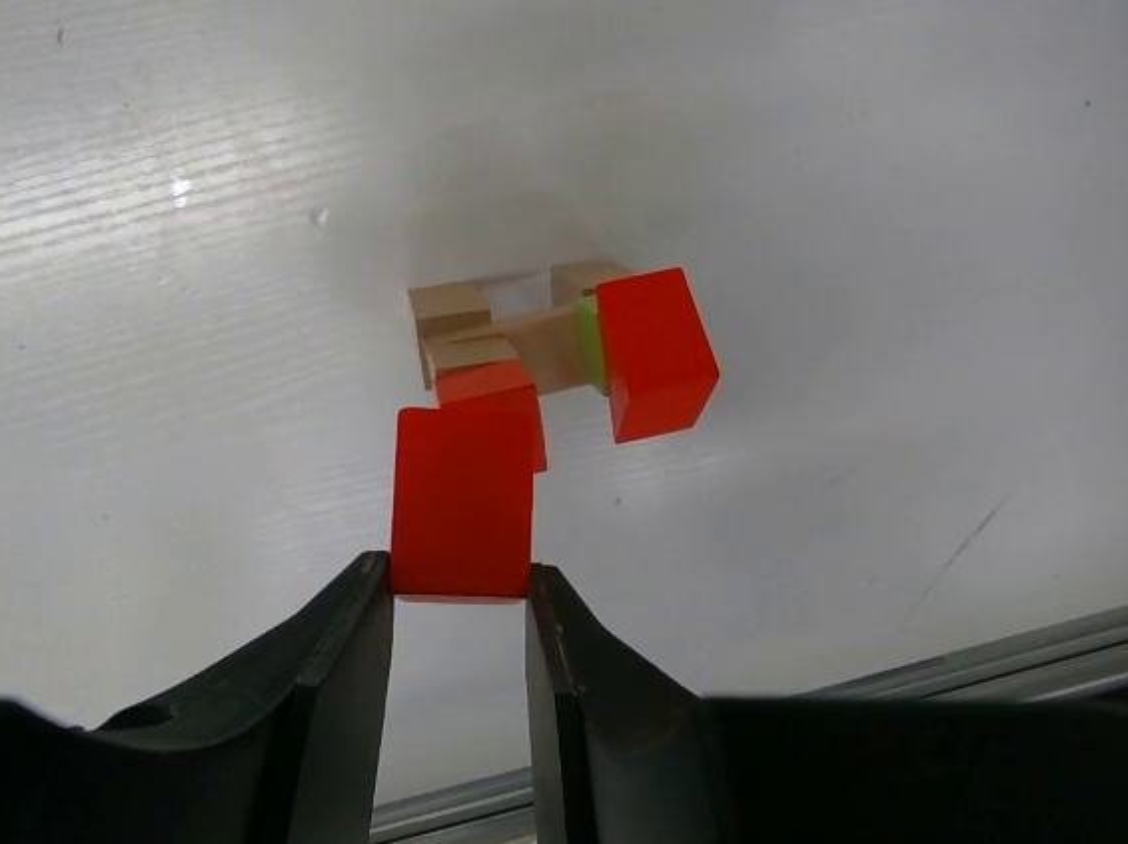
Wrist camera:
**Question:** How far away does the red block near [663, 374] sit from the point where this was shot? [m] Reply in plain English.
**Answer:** The camera is separated from the red block near [663, 374] by 0.205 m.

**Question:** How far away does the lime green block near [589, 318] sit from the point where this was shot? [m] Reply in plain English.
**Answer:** The camera is separated from the lime green block near [589, 318] by 0.225 m.

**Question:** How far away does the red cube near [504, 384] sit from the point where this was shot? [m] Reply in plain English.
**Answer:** The camera is separated from the red cube near [504, 384] by 0.201 m.

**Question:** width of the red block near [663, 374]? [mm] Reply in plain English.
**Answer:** The breadth of the red block near [663, 374] is about 27 mm.

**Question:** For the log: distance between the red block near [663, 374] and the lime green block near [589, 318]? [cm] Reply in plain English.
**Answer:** The straight-line distance between the red block near [663, 374] and the lime green block near [589, 318] is 3.2 cm.

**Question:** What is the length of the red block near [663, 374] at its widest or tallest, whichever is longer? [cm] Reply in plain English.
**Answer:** The object referred to as the red block near [663, 374] is roughly 4.6 cm long.

